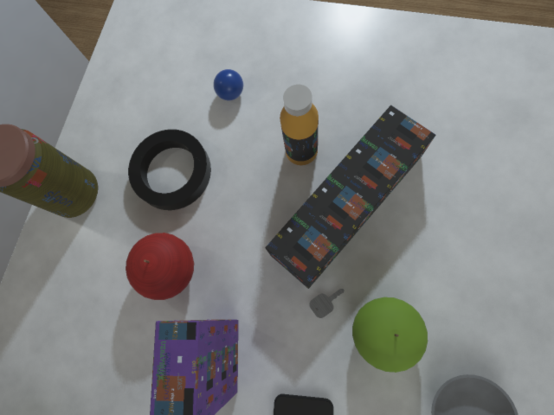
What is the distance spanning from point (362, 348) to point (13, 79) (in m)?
0.826

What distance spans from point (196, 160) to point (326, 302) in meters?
0.250

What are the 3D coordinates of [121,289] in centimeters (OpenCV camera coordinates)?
(-20.8, 10.9, 52.7)

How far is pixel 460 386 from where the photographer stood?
1.505 feet

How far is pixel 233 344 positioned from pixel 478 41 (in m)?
0.520

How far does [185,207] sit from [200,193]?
0.029 m

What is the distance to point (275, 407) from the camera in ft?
1.532

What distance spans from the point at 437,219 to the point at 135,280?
37.5 cm

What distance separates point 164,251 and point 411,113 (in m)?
0.371

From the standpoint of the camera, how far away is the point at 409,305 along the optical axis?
1.453 ft

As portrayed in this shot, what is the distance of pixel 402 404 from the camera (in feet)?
1.526

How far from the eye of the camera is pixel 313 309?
1.628ft

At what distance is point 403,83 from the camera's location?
0.569 meters

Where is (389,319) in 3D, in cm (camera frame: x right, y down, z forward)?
(11.6, 11.6, 42.3)

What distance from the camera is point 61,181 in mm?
481

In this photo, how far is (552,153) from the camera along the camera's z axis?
0.525 m

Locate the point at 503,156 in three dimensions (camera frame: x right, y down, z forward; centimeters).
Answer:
(28.7, -6.4, 52.9)

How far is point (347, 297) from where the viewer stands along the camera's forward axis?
500 millimetres
